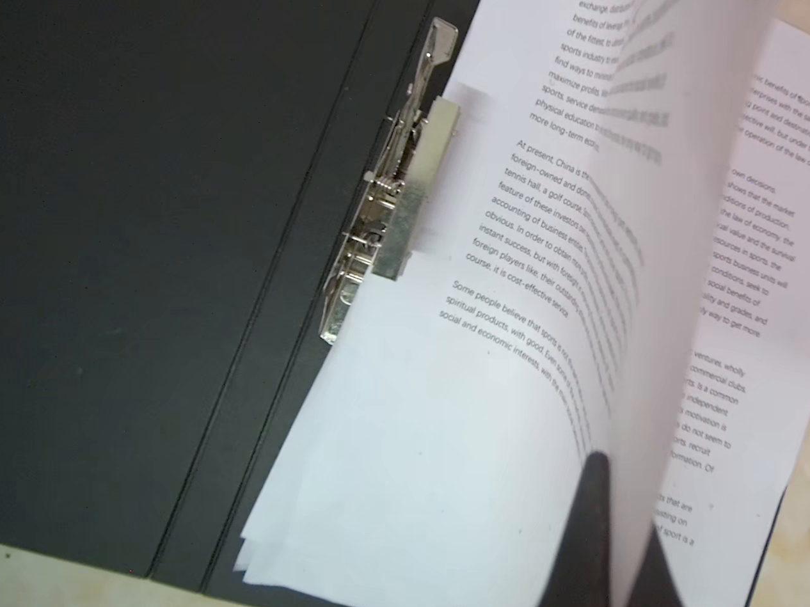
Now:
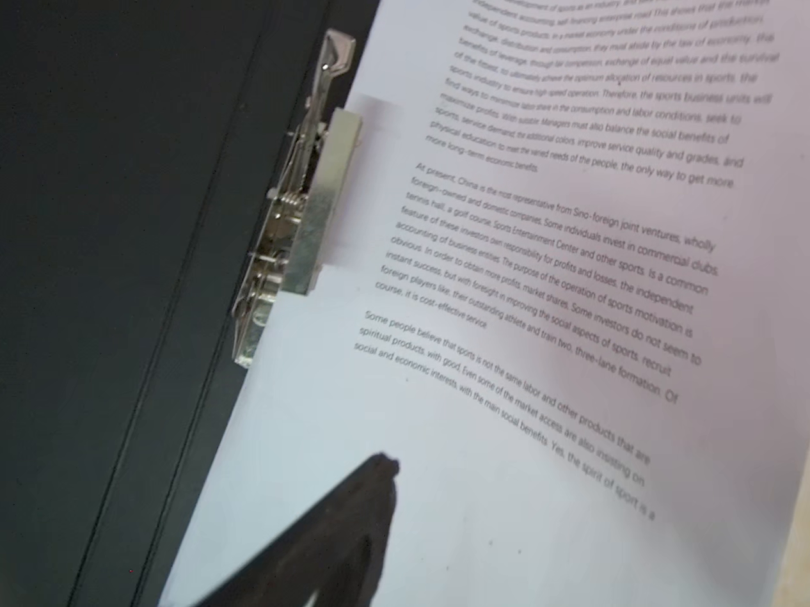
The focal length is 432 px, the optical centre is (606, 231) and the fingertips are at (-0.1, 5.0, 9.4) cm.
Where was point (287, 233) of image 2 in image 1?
[378, 216]
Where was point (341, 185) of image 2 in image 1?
[435, 174]
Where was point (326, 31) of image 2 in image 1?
[431, 19]
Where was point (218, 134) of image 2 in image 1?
[323, 114]
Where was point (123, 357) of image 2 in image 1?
[222, 322]
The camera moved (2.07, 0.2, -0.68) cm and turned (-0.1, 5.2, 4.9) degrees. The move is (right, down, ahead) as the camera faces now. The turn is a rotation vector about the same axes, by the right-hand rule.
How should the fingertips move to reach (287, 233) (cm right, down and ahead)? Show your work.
In image 1: (378, 216)
Lens distortion: small
With the camera's turn undone = (378, 216) rotated by (0.1, -5.2, -4.9) degrees = (325, 237)
Disparity in x = 325 - 287 = 38 px
Pixels from centre = 325 - 606 = -281 px
Depth = (focal length × move right - pixels from centre × move ahead) / disparity = (432 × 2.07 - (-281) × (-0.68)) / 38 = (894.24 - 191.08) / 38 = 703.16 / 38 = 18.5 cm
Right of the camera = (x - centre x) × depth / focal length = (287 - 606) × 18.5 / 432 = -13.7 cm
Down from the camera = (y - centre y) × depth / focal length = (233 - 231) × 18.5 / 432 = 0.1 cm
Offset = (right, down, depth) - fingertips = (-13.7, 0.1, 18.5) - (-0.1, 5.0, 9.4) = (-13.6, -4.9, 9.1) cm
Between the fingers? no
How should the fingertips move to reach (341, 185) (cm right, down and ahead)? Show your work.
In image 1: (435, 174)
Lens distortion: small
With the camera's turn undone = (435, 174) rotated by (0.1, -5.2, -4.9) degrees = (383, 188)
Disparity in x = 383 - 341 = 42 px
Pixels from centre = 383 - 606 = -223 px
Depth = (focal length × move right - pixels from centre × move ahead) / disparity = (432 × 2.07 - (-223) × (-0.68)) / 42 = (894.24 - 151.64) / 42 = 742.6 / 42 = 17.7 cm
Right of the camera = (x - centre x) × depth / focal length = (341 - 606) × 17.7 / 432 = -10.9 cm
Down from the camera = (y - centre y) × depth / focal length = (185 - 231) × 17.7 / 432 = -1.9 cm
Offset = (right, down, depth) - fingertips = (-10.9, -1.9, 17.7) - (-0.1, 5.0, 9.4) = (-10.8, -6.9, 8.3) cm
Between the fingers? no
